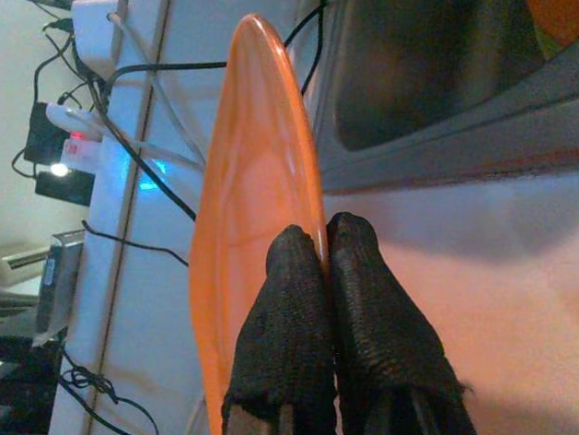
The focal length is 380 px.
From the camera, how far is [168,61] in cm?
44.8

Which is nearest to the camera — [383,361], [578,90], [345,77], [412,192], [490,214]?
[383,361]

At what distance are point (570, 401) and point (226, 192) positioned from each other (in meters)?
0.183

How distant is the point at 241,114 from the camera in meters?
0.192

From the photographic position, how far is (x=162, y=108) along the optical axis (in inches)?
17.35

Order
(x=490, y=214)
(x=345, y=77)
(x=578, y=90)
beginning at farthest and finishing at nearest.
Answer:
(x=345, y=77)
(x=490, y=214)
(x=578, y=90)

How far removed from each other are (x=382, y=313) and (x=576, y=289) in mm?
79

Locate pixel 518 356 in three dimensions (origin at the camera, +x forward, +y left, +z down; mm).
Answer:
(118, -74, 45)

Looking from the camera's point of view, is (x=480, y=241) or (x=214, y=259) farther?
(x=214, y=259)

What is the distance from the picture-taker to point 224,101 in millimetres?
204

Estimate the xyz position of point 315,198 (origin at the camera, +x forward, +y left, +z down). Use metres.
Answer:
(0.096, -0.007, -0.005)

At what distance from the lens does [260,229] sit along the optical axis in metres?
0.188

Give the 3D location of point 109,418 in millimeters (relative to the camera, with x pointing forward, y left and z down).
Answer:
(447, 220, 245)

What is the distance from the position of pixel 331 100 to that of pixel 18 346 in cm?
48.2

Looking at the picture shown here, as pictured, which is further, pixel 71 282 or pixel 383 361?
pixel 71 282

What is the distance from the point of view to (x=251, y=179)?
0.193m

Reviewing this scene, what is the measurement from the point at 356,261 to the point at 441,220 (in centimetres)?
11.2

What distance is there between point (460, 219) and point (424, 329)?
0.109m

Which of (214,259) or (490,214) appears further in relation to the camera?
(214,259)

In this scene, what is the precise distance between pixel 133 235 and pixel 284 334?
421mm

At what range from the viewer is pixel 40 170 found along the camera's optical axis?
48.3cm

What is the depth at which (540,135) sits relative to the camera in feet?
0.389

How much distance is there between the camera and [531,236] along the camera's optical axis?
12.2 centimetres
